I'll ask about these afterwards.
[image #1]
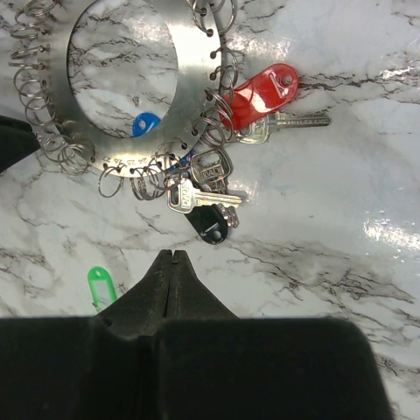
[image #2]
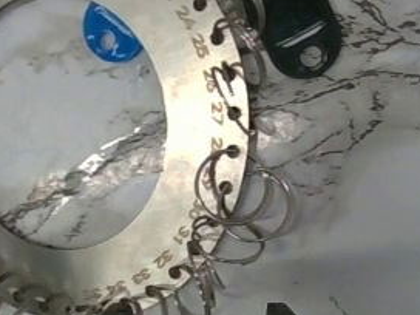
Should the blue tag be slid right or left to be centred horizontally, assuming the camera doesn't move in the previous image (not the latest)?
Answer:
Right
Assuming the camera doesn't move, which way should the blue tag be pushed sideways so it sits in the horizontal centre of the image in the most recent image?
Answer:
Right
